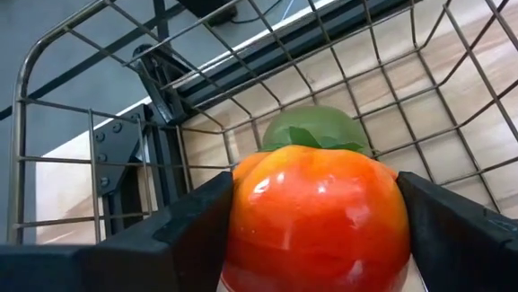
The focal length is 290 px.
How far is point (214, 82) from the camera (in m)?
0.211
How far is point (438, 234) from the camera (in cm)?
8.1
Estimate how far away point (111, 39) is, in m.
1.563
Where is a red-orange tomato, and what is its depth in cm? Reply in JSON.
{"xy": [318, 239], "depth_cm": 8.1}
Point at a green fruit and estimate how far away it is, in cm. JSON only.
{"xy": [316, 126], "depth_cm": 16.1}
